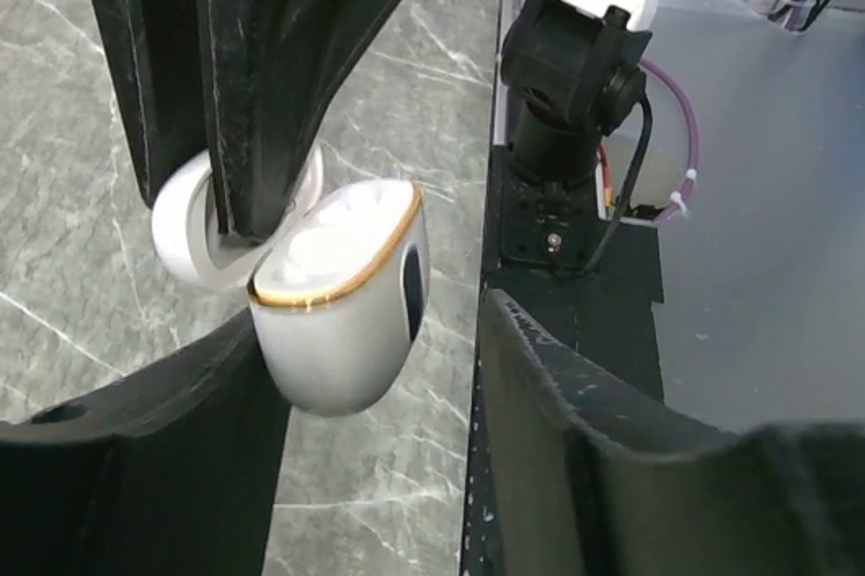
Fingertips: closer than 0.02 metres to the white charging case at <340, 288>?
A) No
B) Yes
Answer: A) No
